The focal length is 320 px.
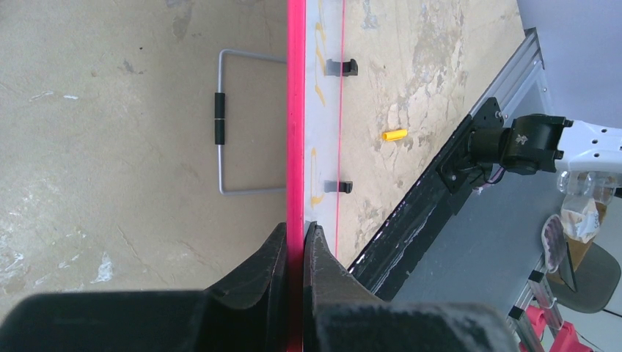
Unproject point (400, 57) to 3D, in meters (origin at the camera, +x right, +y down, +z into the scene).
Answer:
(0.124, -0.178, 0.460)

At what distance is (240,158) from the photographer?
1.155 feet

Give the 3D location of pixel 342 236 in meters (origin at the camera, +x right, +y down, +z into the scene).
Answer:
(0.037, 0.082, 0.448)

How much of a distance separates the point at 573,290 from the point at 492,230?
2.250ft

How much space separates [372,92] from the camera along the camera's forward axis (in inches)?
17.35

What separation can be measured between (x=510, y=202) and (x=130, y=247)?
731mm

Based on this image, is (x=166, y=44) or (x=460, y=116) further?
(x=460, y=116)

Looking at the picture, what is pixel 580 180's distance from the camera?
829 millimetres

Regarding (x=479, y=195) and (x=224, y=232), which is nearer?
(x=224, y=232)

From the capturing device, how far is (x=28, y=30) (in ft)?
0.801

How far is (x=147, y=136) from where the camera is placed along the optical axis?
298 mm

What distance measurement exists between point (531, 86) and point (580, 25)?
127mm

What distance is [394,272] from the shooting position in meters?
0.514

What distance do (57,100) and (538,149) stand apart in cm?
56.7

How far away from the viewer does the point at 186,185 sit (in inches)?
12.79

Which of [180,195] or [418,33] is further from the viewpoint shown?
[418,33]

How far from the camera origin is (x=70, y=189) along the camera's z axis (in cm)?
27.2
